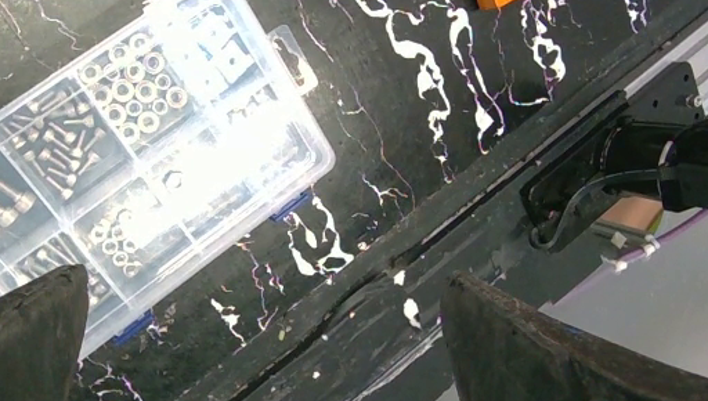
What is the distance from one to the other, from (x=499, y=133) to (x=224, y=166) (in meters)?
0.238

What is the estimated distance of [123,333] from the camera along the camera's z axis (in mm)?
326

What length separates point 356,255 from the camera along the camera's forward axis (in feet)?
1.463

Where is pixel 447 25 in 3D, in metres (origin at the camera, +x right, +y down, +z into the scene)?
(0.065, -0.125, 0.443)

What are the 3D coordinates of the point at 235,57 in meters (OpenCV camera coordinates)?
(-0.068, -0.081, 0.336)

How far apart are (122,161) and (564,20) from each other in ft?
1.184

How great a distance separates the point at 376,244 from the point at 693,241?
0.357 m

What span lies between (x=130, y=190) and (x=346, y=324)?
0.204m

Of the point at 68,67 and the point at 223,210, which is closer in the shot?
the point at 68,67

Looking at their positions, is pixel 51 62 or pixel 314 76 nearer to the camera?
pixel 51 62

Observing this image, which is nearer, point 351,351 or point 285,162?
point 285,162

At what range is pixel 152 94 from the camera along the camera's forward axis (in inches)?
12.68

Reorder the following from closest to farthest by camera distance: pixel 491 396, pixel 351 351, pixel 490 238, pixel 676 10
pixel 491 396, pixel 351 351, pixel 490 238, pixel 676 10

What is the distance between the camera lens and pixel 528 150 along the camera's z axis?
1.660ft

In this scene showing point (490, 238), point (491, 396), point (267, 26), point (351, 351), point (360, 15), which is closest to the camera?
point (491, 396)

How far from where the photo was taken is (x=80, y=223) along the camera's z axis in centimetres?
31.2

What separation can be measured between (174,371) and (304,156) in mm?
173

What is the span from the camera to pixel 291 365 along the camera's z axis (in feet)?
1.444

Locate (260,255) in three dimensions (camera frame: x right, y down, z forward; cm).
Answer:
(-6.5, 3.8, 40.9)

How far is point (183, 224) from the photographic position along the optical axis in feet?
1.110

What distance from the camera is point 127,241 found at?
1.066 ft

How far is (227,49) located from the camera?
33.3 centimetres

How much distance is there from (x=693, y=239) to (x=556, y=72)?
0.252 metres
